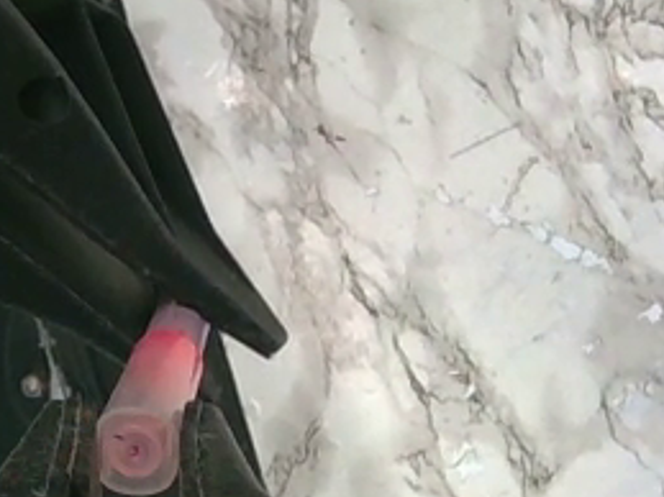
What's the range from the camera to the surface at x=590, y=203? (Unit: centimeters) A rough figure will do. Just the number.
43
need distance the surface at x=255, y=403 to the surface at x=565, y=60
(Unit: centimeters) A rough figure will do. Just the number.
20
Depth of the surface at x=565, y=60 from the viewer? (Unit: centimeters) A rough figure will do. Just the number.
43
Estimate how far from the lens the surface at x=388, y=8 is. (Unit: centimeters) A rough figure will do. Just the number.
46
